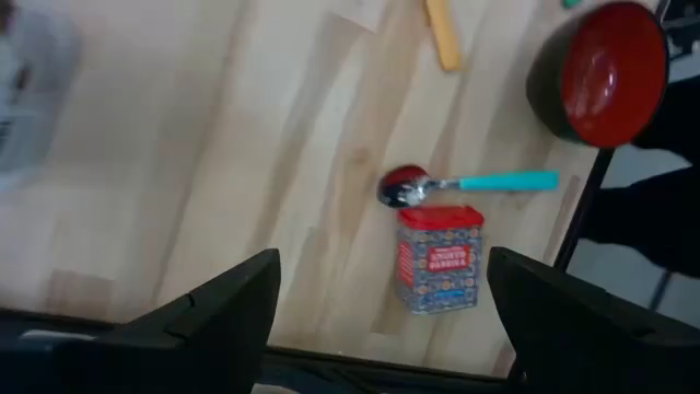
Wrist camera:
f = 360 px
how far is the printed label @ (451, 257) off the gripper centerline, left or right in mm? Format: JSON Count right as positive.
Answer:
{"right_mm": 71}
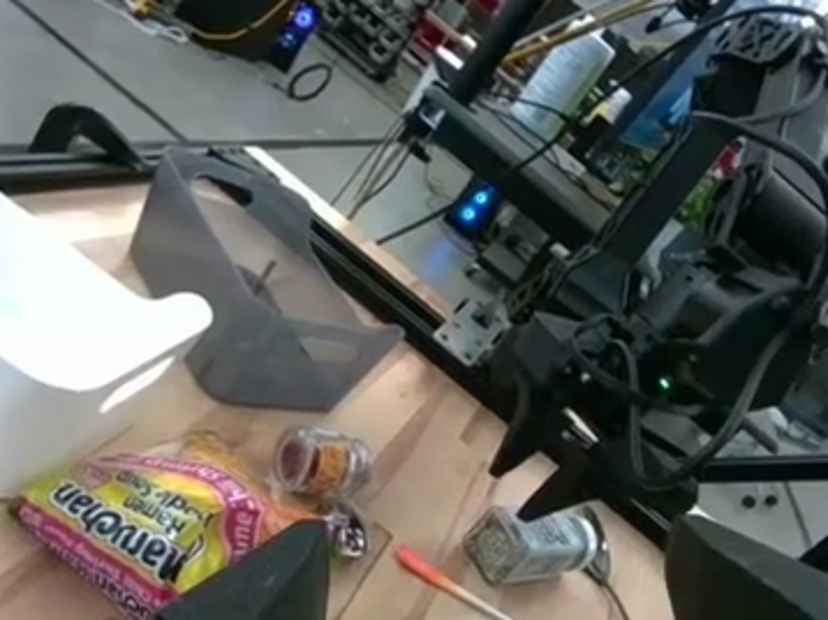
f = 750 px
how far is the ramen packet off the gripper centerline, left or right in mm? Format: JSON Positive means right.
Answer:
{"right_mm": -135}
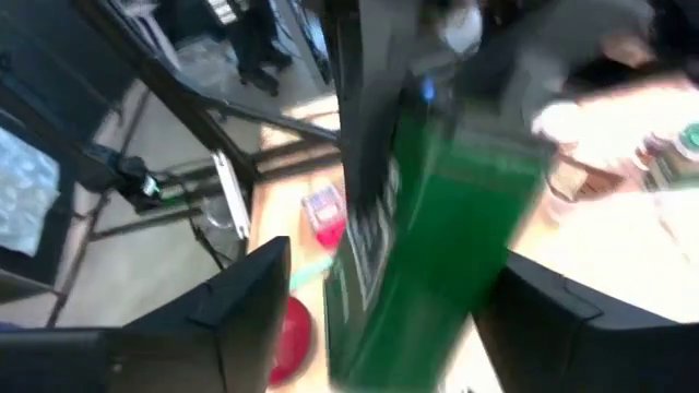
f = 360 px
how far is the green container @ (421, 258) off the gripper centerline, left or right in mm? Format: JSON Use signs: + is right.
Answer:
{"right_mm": 6}
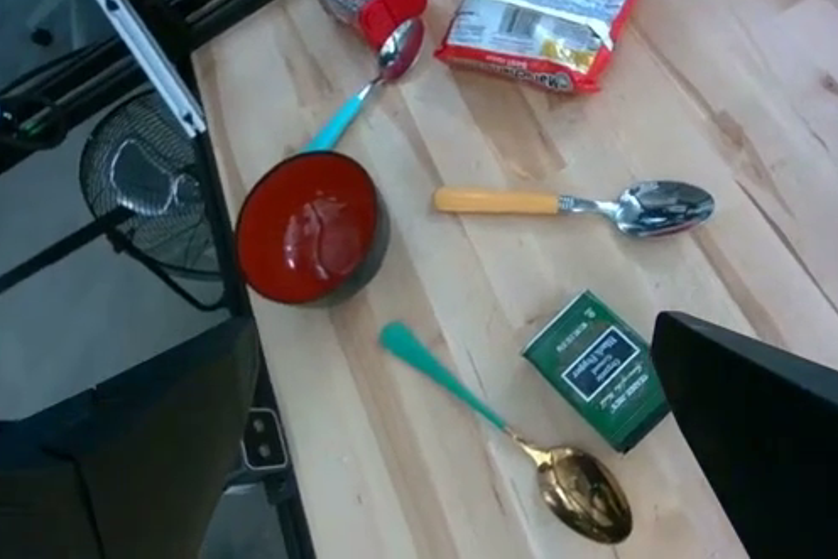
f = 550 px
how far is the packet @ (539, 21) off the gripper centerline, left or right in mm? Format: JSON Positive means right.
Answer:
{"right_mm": 79}
